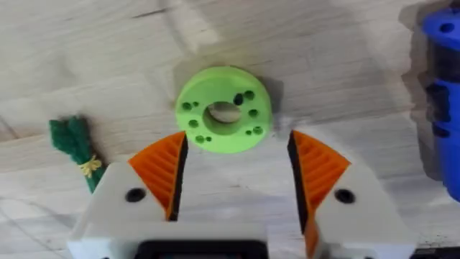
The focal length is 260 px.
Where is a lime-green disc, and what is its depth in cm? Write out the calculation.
Pixel: (223, 85)
Opposite edges: (175, 110), (270, 110)
Apparent size = 270 − 175 = 95 px
True size ≈ 8.6 cm
Distance from the camera = focal length × true size ÷ apparent size = 260 × 8.6 ÷ 95 = 23.5 cm
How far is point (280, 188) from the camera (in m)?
0.320
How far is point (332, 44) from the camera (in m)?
0.216
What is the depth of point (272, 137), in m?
0.275
